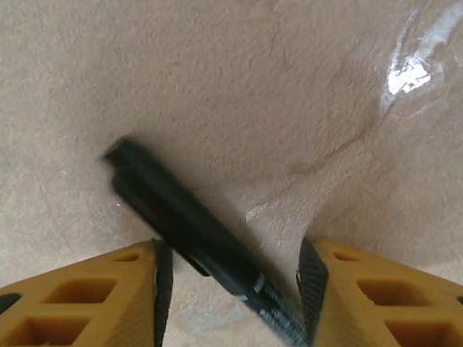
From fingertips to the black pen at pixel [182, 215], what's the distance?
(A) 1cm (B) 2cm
(B)
